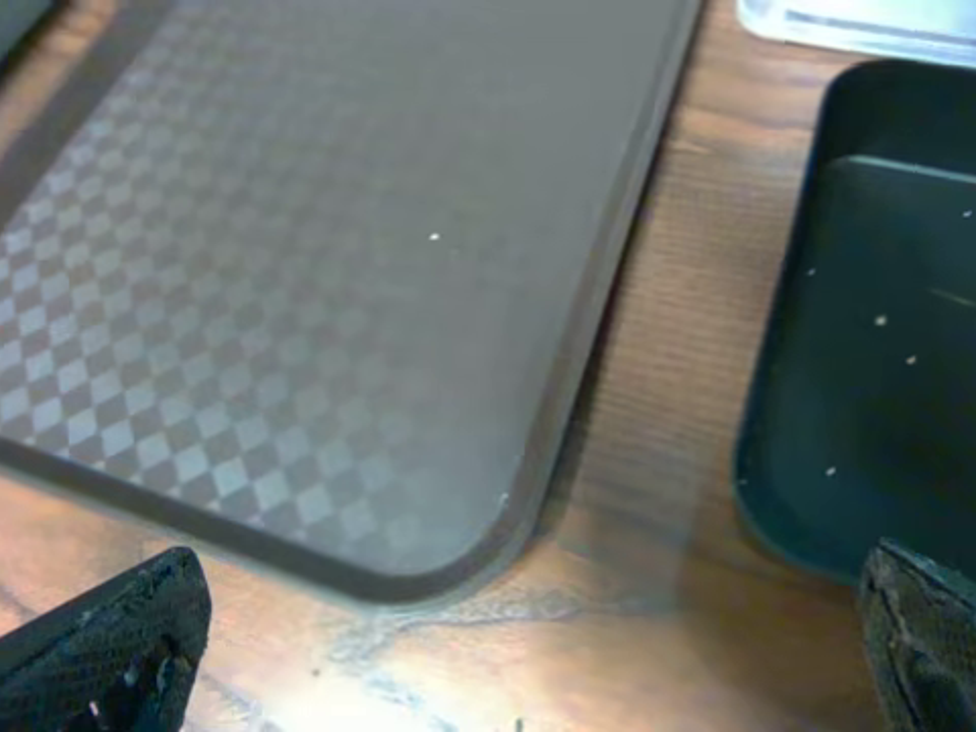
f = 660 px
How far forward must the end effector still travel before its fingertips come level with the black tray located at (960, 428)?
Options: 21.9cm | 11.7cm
11.7cm
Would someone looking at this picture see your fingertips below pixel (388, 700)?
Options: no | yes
no
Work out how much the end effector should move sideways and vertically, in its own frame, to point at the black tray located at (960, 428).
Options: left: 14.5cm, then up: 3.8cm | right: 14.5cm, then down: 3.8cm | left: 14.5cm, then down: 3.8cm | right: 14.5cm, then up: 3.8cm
right: 14.5cm, then down: 3.8cm
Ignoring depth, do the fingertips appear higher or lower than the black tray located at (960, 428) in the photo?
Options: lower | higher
lower
